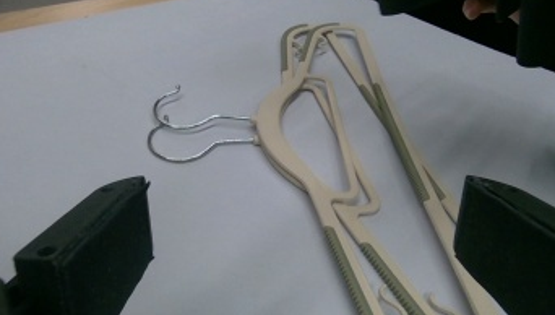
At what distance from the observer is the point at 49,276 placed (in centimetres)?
5.7

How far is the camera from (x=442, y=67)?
0.415 metres

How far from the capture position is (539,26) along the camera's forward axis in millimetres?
215

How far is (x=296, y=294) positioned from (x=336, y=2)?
46.6cm

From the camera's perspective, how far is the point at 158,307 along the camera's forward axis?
6.60 inches

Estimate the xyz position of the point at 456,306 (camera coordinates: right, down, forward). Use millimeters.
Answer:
(99, 82, 192)

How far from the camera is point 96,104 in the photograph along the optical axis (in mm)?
276

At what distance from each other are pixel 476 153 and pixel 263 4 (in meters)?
0.331

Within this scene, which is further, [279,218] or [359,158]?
[359,158]

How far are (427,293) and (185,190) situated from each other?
0.156 metres

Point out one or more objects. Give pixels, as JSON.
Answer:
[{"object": "hangers", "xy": [328, 164]}]

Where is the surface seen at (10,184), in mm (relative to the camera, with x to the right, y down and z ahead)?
(-163, 16, 208)

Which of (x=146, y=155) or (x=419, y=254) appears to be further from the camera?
(x=146, y=155)

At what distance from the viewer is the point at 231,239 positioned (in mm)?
204

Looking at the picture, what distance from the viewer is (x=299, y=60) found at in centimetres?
37.9

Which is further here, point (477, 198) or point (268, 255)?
point (268, 255)

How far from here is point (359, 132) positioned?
0.983ft

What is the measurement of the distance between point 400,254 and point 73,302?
0.192 metres
